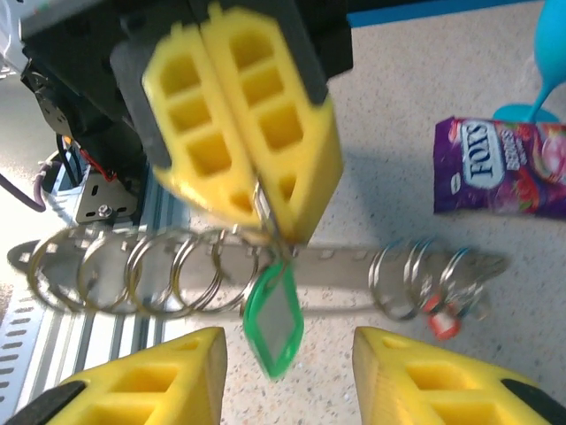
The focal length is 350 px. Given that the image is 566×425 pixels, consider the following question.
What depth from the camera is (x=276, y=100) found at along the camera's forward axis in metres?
0.088

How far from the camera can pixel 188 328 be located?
0.304 meters

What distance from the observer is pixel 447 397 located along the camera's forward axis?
58mm

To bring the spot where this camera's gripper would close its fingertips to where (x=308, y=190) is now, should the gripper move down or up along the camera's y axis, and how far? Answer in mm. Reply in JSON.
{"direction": "up", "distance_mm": 41}

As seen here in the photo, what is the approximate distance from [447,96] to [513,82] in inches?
3.76

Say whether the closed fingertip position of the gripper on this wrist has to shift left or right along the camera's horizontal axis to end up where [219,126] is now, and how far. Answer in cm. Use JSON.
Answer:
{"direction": "left", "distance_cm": 1.8}

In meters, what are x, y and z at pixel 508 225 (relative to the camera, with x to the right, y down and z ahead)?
(0.218, 0.009, 0.334)

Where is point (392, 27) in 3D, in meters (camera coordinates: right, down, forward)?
(0.179, -0.311, 0.569)

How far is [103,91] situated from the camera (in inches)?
4.82

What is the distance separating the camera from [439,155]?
0.387 m

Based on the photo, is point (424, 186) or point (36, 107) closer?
point (424, 186)

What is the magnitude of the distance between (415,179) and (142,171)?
0.313m

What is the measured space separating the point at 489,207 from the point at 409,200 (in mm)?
74

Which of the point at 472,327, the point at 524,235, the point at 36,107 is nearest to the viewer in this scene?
the point at 472,327

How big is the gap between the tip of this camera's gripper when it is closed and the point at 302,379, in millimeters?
201

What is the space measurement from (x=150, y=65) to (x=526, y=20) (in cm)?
67.6

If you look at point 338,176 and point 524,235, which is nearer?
point 338,176

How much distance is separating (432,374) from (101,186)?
16.44 inches

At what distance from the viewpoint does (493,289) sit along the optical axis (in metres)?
0.298

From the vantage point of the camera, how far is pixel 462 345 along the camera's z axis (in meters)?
0.274

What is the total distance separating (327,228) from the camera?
13.79 inches

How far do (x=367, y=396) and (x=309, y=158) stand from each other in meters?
0.058

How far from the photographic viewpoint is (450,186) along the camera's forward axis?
1.158ft

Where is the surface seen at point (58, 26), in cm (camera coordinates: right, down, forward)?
(-6.6, -5.5, 10.0)

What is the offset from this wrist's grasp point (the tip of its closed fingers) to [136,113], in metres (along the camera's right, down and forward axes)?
(-0.042, -0.062, 0.001)

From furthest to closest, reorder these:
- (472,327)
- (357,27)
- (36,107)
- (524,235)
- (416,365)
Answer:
(357,27) > (36,107) > (524,235) > (472,327) > (416,365)

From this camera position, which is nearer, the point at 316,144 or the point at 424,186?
the point at 316,144
